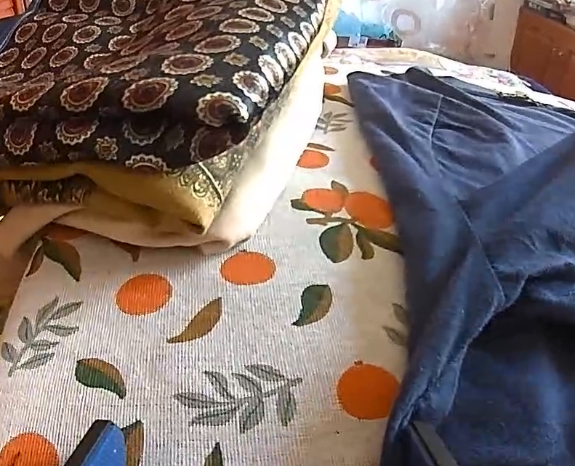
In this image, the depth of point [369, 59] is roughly 123.3 centimeters.
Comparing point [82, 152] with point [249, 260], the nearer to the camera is point [82, 152].
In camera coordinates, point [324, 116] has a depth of 28.5 centimeters.
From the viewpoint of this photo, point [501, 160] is 24.1 centimeters away.
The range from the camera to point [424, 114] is 27.9 centimeters.
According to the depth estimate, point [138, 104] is 12.1 centimeters from the camera.
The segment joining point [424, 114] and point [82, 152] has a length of 21.8 centimeters.
